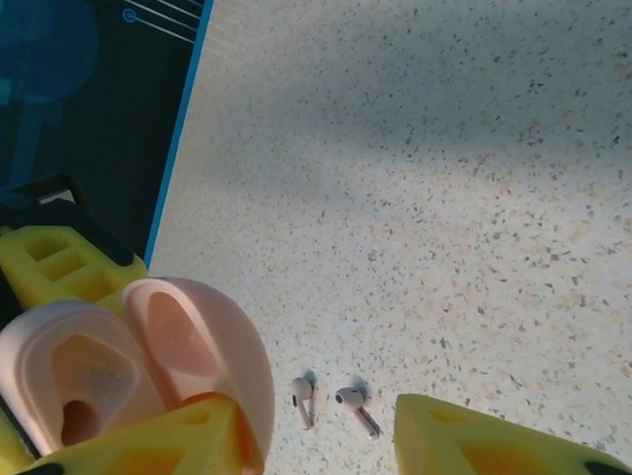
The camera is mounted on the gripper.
Camera distance of the table at [495, 198] (m)? Round it. Number only.
0.21

How far is the surface at [386, 170] from me, looking through this camera (m)? Round it. Number only.
0.28

Checking: how far is the lid at [191, 347] from my camera right now (m)? Round it. Number only.
0.09

Depth to the surface at [255, 451], please. [m] Round it. Number only.
0.09

If you measured from the camera, would the surface at [569, 216] or the surface at [93, 345] be closer?
surface at [93, 345]

Roughly how far is the lid at [191, 347] from the table at [495, 198] in the actual scene (m)? Round it. Number only.
0.17

Is the surface at [416, 64] further back in the scene than the surface at [437, 470]? (Y/N)
Y.

